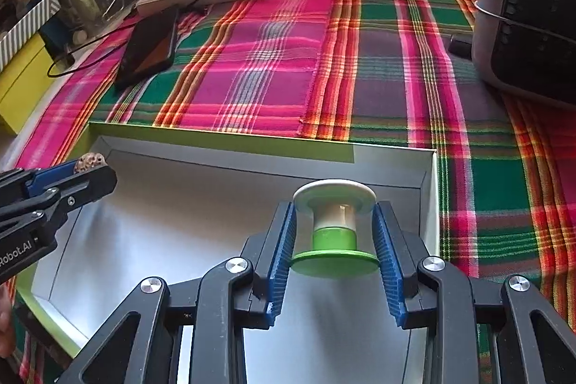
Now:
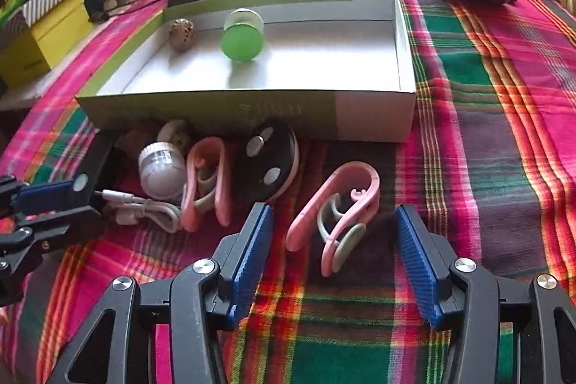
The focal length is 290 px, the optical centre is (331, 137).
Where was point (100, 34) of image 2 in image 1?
[58, 96]
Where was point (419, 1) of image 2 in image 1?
[465, 112]
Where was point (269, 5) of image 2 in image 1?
[219, 149]
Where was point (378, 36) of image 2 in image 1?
hidden
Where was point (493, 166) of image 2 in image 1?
out of view
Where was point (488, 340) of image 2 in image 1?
on the gripper
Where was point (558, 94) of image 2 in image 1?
out of view
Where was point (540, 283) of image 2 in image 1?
on the gripper
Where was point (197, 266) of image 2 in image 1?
on the gripper
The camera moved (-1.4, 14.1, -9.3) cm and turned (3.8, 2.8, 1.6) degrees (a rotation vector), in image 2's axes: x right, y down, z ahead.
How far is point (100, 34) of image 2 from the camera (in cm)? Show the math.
In image 1: (58, 96)
Lens distortion: too large to triangulate
Depth ~ 35.1 cm
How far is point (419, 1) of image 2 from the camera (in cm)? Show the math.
In image 1: (465, 112)
Lens distortion: too large to triangulate
Depth ~ 28.1 cm
